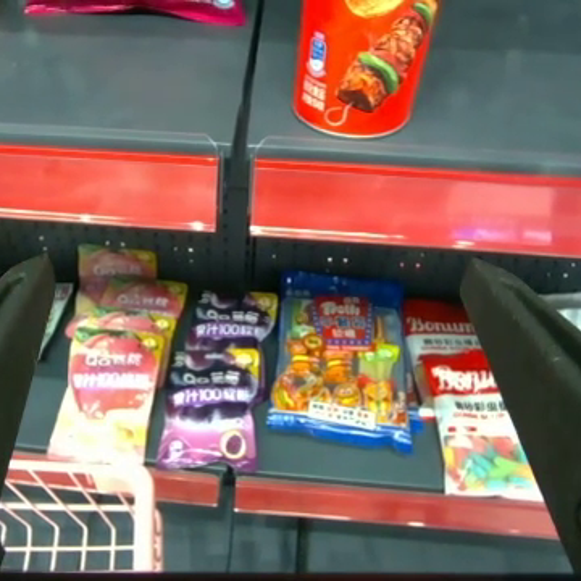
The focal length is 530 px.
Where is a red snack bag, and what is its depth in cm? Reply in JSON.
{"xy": [483, 452], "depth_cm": 58.2}
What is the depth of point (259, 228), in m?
0.281
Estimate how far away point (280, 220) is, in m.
0.279
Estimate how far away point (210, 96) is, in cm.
31.5
